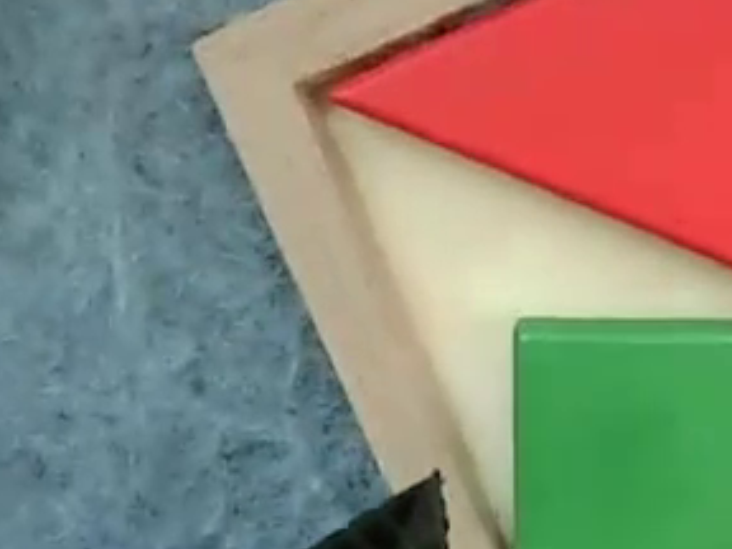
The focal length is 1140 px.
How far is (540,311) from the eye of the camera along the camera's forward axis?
0.491 ft

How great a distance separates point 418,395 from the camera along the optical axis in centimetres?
14.7

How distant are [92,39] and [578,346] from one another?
75 millimetres

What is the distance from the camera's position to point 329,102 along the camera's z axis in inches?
5.82

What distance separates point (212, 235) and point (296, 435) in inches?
1.17

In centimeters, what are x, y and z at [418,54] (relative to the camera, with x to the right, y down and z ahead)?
(0.6, -2.6, 13.9)

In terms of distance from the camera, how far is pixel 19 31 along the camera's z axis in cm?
16.1

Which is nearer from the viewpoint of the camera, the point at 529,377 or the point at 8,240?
the point at 529,377

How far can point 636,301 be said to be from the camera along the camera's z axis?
0.147 meters

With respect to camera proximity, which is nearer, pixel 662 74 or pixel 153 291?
pixel 662 74

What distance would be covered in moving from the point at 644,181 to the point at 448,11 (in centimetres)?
3.1

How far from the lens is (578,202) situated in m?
0.138

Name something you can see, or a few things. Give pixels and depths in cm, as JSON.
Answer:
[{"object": "tray", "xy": [288, 92], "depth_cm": 14.5}, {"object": "green square", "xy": [654, 456], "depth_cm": 14.0}]

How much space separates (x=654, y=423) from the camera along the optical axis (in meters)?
0.140

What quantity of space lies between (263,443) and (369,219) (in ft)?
0.117

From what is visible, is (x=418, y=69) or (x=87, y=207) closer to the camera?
(x=418, y=69)

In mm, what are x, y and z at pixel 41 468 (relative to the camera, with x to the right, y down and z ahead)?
(-46, 28, 170)

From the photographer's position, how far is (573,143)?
136mm
